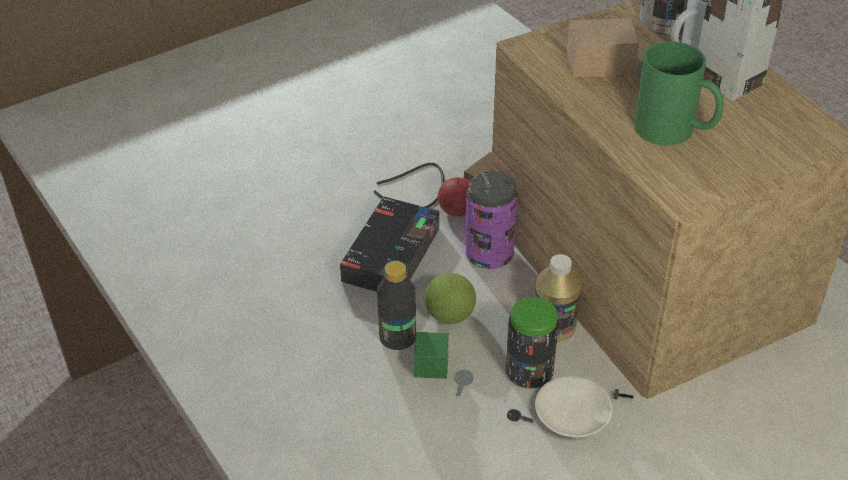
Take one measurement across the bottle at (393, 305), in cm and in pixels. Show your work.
Physical size ≈ 5.3 cm
Edges: (378, 305), (415, 305)
Apparent size = 415 − 378 = 37 px
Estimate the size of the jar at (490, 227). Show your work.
Physical size ≈ 15.6 cm
Edges: (490, 268), (492, 171)
Apparent size = √((492 − 490)² + (268 − 171)²) = 97 px
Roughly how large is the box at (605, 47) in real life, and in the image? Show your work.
Physical size ≈ 9.8 cm
Edges: (567, 49), (638, 46)
Apparent size = √((638 − 567)² + (49 − 46)²) = 71 px
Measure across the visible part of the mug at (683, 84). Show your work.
Physical size ≈ 12.9 cm
Edges: (674, 144), (689, 45)
Apparent size = √((689 − 674)² + (144 − 45)²) = 100 px
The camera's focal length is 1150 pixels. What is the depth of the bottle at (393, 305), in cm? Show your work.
Distance = focal length × physical size ÷ apparent size = 1150 × 5.3 ÷ 37 = 164.7 cm
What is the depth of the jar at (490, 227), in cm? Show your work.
Distance = focal length × physical size ÷ apparent size = 1150 × 15.6 ÷ 97 = 184.9 cm
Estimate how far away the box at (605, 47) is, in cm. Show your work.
Distance = focal length × physical size ÷ apparent size = 1150 × 9.8 ÷ 71 = 158.7 cm
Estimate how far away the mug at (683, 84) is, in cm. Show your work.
Distance = focal length × physical size ÷ apparent size = 1150 × 12.9 ÷ 100 = 148.3 cm
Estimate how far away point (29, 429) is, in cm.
254.1
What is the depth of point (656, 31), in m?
1.684
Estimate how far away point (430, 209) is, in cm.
185.7
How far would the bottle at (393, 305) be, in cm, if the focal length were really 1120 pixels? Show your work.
Distance = focal length × physical size ÷ apparent size = 1120 × 5.3 ÷ 37 = 160.4 cm
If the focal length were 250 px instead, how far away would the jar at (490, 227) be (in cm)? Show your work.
Distance = focal length × physical size ÷ apparent size = 250 × 15.6 ÷ 97 = 40.2 cm
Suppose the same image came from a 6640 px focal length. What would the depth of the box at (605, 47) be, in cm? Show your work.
Distance = focal length × physical size ÷ apparent size = 6640 × 9.8 ÷ 71 = 916.5 cm
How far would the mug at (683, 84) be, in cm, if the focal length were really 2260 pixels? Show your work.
Distance = focal length × physical size ÷ apparent size = 2260 × 12.9 ÷ 100 = 291.5 cm
